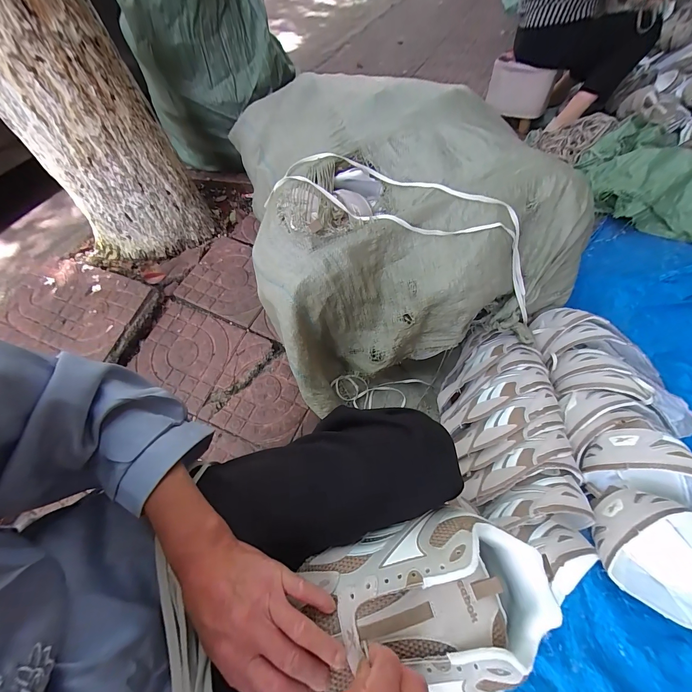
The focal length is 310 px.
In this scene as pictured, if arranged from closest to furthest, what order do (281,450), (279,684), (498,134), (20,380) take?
1. (279,684)
2. (20,380)
3. (281,450)
4. (498,134)

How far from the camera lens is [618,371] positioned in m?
0.592

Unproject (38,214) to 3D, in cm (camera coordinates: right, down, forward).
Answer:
(-158.2, -67.5, 160.8)

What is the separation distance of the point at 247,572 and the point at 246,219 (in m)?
1.050

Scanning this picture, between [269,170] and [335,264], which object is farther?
[269,170]

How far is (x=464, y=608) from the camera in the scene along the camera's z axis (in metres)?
0.254

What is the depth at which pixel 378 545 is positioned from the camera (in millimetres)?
291

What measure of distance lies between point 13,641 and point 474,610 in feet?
1.031

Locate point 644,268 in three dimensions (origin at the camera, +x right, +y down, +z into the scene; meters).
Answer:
(0.861, -0.225, 0.901)

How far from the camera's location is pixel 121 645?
242 millimetres

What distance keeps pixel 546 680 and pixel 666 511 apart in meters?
0.325

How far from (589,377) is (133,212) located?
1173 millimetres

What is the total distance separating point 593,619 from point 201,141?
63.07 inches

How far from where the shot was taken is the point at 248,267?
3.129 ft

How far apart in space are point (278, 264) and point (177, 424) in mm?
338

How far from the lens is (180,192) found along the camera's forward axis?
91.0 cm

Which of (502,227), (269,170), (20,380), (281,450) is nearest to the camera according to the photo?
(20,380)

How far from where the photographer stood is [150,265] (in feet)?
3.111

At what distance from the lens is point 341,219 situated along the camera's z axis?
57.7 cm

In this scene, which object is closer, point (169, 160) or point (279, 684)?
point (279, 684)

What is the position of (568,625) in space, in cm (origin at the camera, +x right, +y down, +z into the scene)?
(37.0, 46.6, 52.1)

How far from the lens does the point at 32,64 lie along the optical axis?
1.978 ft

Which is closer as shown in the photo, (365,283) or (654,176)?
(365,283)
